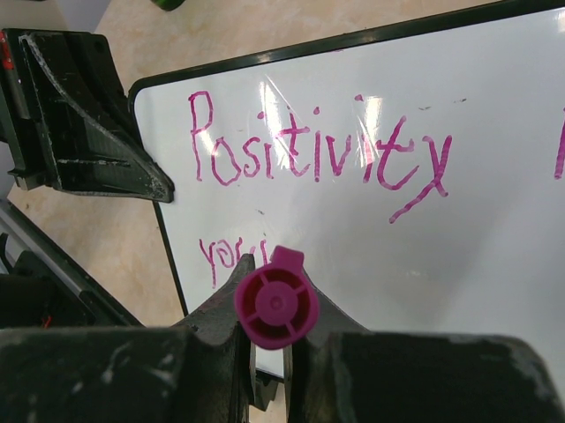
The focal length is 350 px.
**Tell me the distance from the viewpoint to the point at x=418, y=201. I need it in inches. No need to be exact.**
6 inches.

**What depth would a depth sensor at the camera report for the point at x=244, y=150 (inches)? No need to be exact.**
7 inches.

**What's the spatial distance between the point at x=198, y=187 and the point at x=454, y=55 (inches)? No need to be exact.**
6 inches.

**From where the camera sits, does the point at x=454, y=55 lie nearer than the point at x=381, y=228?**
Yes.

